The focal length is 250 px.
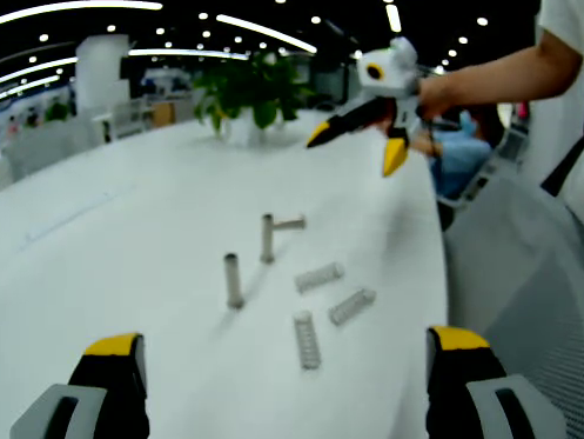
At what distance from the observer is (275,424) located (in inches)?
5.02

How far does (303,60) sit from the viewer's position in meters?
4.793

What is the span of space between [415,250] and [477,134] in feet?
3.019

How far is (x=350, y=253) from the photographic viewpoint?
305 mm

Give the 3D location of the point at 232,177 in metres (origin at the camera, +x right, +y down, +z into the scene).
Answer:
(-0.124, -0.088, 0.505)

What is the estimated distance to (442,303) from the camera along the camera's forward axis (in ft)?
0.756

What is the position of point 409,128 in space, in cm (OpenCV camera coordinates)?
(12.9, -9.8, 24.0)

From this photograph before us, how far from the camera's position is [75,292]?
19.4 centimetres

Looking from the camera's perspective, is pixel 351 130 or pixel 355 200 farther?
pixel 355 200

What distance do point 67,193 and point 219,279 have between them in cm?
48.4

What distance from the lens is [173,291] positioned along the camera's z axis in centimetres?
22.7

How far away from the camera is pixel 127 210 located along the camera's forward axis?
1.174 ft

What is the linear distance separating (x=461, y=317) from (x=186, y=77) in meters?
6.314

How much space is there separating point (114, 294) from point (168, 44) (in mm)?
6215

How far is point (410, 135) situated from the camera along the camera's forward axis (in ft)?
0.777

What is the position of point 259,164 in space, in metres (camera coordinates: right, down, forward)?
(-0.078, -0.133, 0.586)

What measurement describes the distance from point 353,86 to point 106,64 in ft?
17.704

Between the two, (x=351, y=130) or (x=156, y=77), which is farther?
(x=156, y=77)

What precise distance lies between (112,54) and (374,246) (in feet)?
19.435

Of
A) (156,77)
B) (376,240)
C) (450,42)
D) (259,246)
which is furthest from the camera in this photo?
(156,77)

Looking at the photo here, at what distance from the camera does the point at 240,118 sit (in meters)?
0.699

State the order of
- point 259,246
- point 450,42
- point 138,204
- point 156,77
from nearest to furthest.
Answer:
point 259,246, point 138,204, point 450,42, point 156,77

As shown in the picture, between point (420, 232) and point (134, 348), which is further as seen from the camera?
point (420, 232)
